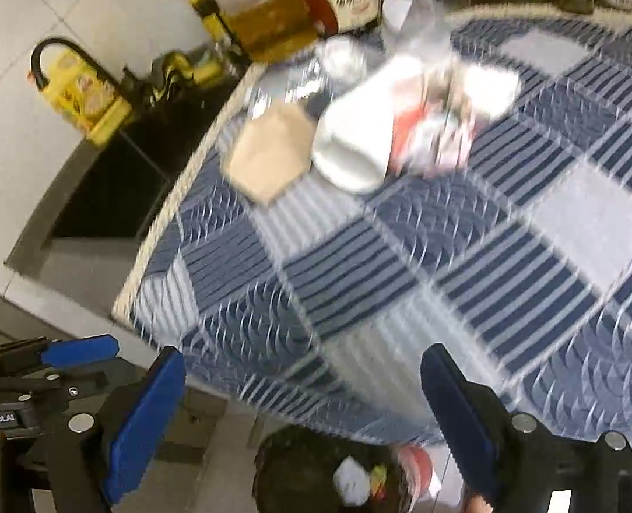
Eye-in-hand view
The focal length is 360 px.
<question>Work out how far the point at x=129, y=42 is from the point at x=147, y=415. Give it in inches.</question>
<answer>33.0 in</answer>
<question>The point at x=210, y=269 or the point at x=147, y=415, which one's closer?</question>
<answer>the point at x=147, y=415</answer>
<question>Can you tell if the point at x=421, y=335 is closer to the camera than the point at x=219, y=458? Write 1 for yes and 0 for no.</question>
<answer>1</answer>
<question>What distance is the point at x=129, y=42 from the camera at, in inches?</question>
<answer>24.3 in</answer>
